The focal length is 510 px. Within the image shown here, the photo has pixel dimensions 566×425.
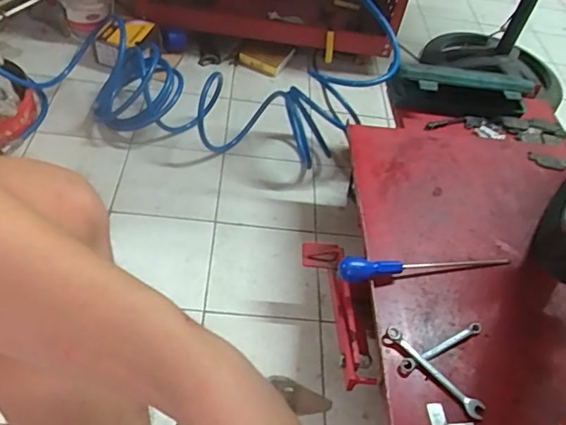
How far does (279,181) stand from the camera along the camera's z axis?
1.07 metres

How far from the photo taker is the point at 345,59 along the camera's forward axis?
1.34 meters

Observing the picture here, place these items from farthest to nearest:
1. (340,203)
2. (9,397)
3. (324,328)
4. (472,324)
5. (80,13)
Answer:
(80,13) → (340,203) → (324,328) → (472,324) → (9,397)

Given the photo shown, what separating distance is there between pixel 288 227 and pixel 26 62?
0.78 m

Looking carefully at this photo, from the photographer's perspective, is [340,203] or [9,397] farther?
[340,203]

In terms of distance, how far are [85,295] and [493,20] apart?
5.213 feet

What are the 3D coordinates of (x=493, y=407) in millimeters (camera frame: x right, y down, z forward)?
(252, 233, 608)

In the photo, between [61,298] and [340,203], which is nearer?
[61,298]

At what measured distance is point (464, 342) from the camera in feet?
2.17

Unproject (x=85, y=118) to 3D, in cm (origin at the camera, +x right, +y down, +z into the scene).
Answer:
(-43.8, -20.9, 112.8)

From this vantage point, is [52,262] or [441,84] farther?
[441,84]

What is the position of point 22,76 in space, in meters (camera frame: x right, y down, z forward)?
(-0.537, -0.281, 1.047)

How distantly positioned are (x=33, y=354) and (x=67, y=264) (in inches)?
1.72

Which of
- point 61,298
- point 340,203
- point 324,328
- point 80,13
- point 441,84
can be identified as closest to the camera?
point 61,298

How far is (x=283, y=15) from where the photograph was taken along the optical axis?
1.29m

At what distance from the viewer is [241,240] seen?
0.96 meters

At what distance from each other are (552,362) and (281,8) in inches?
41.13

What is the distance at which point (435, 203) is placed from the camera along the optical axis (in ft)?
2.70

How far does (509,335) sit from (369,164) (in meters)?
0.35

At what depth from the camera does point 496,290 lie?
722 millimetres

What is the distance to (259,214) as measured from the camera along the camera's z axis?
3.287ft

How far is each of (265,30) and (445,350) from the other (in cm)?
92.9

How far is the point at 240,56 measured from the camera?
50.73 inches
